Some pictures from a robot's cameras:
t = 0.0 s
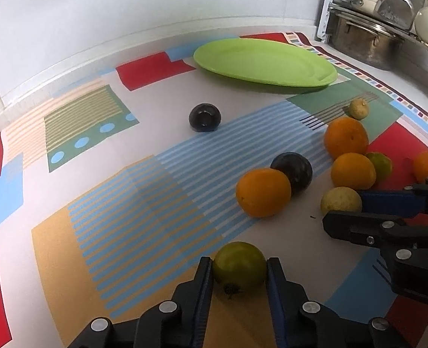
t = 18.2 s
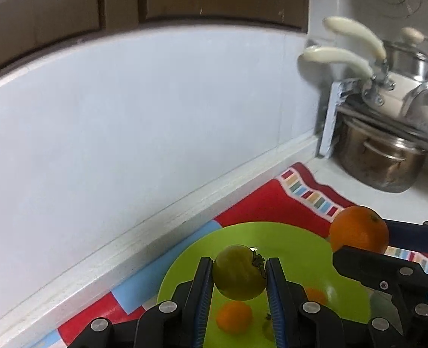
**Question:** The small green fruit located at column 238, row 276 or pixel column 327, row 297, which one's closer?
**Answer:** The small green fruit located at column 238, row 276

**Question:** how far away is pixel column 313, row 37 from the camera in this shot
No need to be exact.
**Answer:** 32 centimetres

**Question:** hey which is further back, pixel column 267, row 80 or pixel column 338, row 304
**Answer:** Pixel column 267, row 80

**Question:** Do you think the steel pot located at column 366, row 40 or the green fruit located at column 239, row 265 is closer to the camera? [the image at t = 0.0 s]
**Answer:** The green fruit

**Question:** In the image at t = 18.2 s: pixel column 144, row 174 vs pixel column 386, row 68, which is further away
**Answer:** Pixel column 386, row 68

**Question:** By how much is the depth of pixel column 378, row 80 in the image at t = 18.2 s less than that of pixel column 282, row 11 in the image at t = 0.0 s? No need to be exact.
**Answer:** 13 centimetres

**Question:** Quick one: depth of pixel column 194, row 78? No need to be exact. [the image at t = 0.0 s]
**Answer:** 30 centimetres

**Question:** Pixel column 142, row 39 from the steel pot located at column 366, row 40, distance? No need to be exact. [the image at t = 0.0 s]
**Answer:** 48 centimetres

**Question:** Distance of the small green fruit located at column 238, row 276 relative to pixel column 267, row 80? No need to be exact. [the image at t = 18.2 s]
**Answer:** 26 centimetres

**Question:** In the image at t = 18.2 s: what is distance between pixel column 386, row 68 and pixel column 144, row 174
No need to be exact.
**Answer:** 41 centimetres

